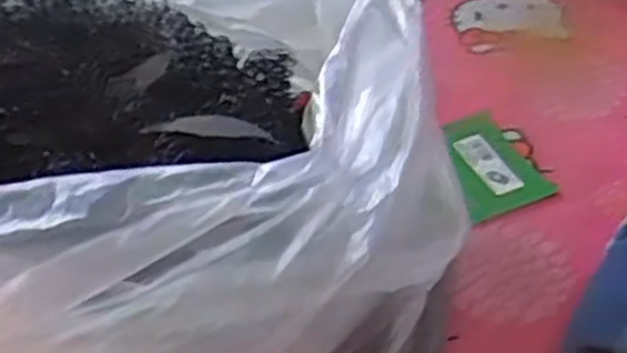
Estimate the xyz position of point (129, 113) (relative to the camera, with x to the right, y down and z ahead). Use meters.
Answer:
(-0.075, -0.025, 0.357)

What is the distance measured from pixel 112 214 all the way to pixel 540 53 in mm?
412

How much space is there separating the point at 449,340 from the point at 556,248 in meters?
0.085

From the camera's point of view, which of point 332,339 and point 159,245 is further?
point 332,339

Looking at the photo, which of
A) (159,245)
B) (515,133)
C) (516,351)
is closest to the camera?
(159,245)

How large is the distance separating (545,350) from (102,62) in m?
0.252

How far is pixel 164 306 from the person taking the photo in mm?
294

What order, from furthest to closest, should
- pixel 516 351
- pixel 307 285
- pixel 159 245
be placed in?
pixel 516 351, pixel 307 285, pixel 159 245

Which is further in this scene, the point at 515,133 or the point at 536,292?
the point at 515,133

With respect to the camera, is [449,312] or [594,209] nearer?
[449,312]

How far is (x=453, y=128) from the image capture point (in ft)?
1.825

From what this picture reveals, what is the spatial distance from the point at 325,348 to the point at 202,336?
0.165 ft

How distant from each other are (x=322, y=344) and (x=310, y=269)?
28 millimetres

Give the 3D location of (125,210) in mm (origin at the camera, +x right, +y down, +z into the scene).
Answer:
(-60, 11, 280)

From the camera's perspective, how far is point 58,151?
1.131ft

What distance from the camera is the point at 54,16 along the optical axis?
0.404 meters

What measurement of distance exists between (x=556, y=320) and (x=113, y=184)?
0.866 feet

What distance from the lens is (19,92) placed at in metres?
0.365

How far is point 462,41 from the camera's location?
0.630 m

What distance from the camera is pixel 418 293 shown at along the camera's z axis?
0.359m

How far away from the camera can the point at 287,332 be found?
1.034 ft

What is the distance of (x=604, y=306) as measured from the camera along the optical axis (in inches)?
15.85

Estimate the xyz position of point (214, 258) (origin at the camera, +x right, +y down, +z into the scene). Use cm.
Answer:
(-3.4, 2.8, 30.0)
